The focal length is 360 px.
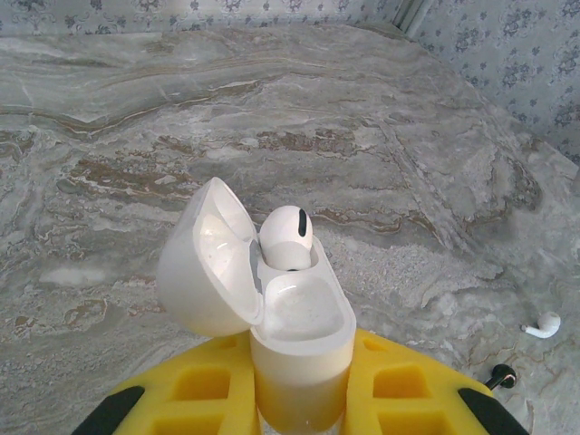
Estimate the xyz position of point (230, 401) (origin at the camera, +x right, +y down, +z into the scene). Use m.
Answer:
(-0.011, 0.030, 0.058)

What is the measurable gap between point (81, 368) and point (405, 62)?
0.608m

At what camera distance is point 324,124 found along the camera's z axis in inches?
15.60

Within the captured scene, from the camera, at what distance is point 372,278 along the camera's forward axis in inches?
11.19

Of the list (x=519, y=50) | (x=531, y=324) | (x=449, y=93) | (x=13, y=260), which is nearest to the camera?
(x=13, y=260)

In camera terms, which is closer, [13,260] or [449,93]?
[13,260]

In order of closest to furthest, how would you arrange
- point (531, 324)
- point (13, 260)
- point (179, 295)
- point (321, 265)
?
point (179, 295)
point (321, 265)
point (13, 260)
point (531, 324)

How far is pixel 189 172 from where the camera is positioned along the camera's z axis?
290 mm

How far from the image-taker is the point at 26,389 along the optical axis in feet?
0.563

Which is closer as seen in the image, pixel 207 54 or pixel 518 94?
pixel 207 54

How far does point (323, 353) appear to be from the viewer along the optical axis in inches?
2.43

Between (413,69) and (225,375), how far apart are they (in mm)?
619

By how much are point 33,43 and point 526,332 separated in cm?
51.0

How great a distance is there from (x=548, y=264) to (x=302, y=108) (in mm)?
315

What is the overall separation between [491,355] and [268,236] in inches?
10.45

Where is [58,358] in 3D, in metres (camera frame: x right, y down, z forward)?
(-0.123, 0.073, 0.183)

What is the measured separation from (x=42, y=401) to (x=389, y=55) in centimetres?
61.3

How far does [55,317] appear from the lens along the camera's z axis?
194 millimetres

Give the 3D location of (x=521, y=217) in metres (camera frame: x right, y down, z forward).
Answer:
(0.266, -0.001, 0.413)

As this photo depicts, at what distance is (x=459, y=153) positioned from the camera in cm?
45.7

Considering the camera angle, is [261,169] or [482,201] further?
[482,201]

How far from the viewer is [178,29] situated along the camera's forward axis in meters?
0.452

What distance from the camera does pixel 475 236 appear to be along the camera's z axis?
362 millimetres
